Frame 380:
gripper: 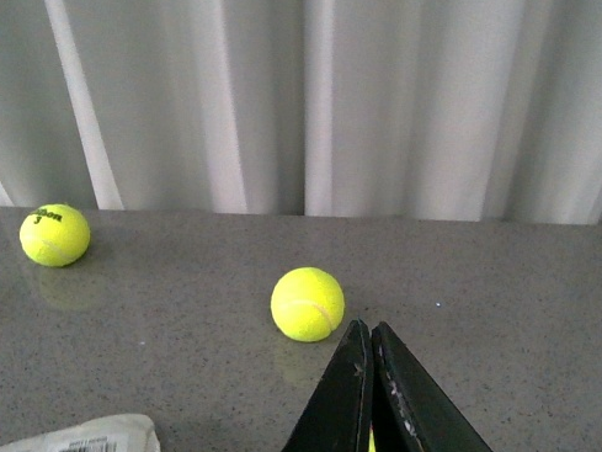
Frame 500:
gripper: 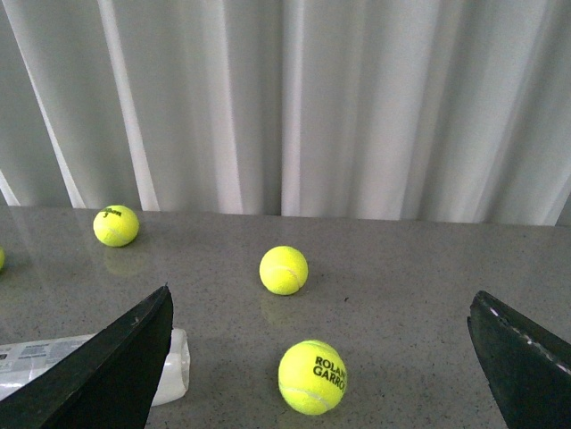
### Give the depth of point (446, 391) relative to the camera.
Point (446, 391) has a depth from the camera of 380 millimetres.

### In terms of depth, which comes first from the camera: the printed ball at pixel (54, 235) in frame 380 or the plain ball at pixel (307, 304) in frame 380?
Of the printed ball at pixel (54, 235) in frame 380 and the plain ball at pixel (307, 304) in frame 380, the lower depth value goes to the plain ball.

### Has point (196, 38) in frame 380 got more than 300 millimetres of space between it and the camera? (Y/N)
Y

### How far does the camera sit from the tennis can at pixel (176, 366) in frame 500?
The distance from the camera to the tennis can at pixel (176, 366) in frame 500 is 322 millimetres.

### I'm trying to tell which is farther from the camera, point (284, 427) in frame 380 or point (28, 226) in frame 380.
Measured from the camera, the farther of point (284, 427) in frame 380 and point (28, 226) in frame 380 is point (28, 226) in frame 380.

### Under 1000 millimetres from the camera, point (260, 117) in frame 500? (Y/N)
Y

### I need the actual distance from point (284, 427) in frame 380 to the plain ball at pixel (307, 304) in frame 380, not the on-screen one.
The vector from point (284, 427) in frame 380 to the plain ball at pixel (307, 304) in frame 380 has a length of 102 millimetres.

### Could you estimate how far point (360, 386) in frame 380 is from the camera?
In camera coordinates, point (360, 386) in frame 380 has a depth of 79 millimetres.

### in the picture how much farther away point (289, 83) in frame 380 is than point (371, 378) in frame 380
The camera's distance to point (289, 83) in frame 380 is greater than its distance to point (371, 378) in frame 380 by 516 millimetres.

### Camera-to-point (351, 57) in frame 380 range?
Point (351, 57) in frame 380 has a depth from the camera of 538 millimetres.

